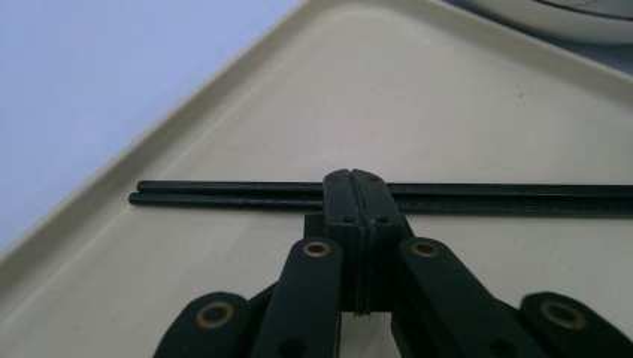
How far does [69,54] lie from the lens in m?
0.149

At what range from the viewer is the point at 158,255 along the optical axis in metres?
0.105

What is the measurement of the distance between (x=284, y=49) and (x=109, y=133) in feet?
0.267

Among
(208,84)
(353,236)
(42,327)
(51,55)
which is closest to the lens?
(353,236)

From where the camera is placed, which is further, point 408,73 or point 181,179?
point 408,73

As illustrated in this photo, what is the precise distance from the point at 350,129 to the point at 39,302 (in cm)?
11.8

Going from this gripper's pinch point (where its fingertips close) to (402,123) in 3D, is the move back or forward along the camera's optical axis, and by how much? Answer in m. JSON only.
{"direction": "forward", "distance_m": 0.018}

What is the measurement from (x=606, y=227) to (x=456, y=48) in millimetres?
95

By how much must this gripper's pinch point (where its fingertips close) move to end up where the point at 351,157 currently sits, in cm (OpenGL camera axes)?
(0.4, 1.6, -1.0)

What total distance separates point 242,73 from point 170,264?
0.263 feet

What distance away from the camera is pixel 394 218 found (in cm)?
7.3

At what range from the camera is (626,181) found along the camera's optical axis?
12.1 centimetres

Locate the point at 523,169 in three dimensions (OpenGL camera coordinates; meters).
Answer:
(0.079, 0.004, -0.123)

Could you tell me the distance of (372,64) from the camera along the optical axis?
14.6cm

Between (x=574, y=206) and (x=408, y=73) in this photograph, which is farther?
(x=408, y=73)

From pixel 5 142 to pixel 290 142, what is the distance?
0.366ft

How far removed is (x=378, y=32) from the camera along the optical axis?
0.156m

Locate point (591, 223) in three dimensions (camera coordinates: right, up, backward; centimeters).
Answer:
(9.7, -1.5, -11.4)

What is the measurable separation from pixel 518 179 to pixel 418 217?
1.96 inches

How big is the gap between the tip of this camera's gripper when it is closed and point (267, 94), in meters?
0.058

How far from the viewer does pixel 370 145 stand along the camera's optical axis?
0.127 meters

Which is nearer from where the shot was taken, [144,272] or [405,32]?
[144,272]

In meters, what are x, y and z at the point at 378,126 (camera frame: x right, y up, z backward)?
(0.025, 0.022, -0.131)

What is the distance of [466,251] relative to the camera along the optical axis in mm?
108

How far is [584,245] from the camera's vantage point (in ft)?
0.360

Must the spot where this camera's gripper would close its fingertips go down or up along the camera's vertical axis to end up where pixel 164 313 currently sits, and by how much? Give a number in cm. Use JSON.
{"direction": "down", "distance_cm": 3.3}

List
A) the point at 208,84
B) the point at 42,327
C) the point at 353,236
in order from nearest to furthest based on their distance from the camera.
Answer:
the point at 353,236, the point at 42,327, the point at 208,84
